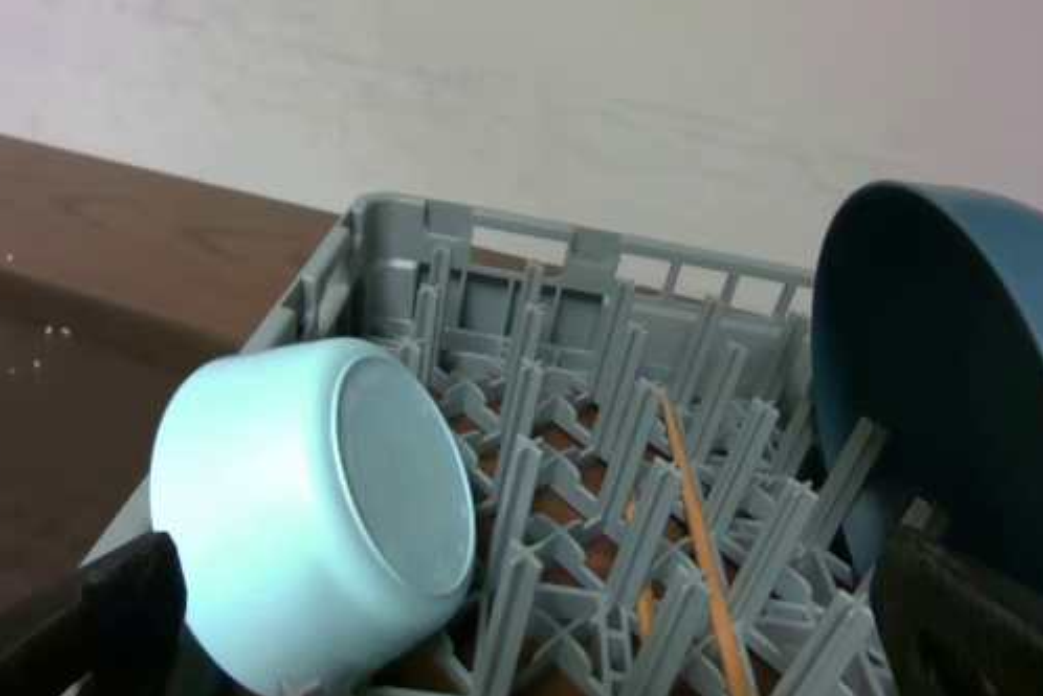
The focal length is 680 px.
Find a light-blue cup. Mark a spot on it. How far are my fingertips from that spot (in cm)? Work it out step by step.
Where the fingertips would meet: pixel (526, 588), depth: about 9.5 cm
Light-blue cup: pixel (317, 512), depth: about 18.0 cm
Ahead = object depth - fingertip depth = 18.0 - 9.5 = 8.5 cm
Right of the fingertips: about -5.6 cm
Down from the fingertips: about 1.1 cm
Distance = sqrt(ahead^2 + right^2 + down^2) = sqrt(8.5^2 + (-5.6)^2 + 1.1^2) = 10.2 cm
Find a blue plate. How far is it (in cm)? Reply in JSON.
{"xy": [972, 384], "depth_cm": 28.2}
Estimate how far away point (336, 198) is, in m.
0.632
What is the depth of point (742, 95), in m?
0.540
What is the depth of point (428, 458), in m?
0.239
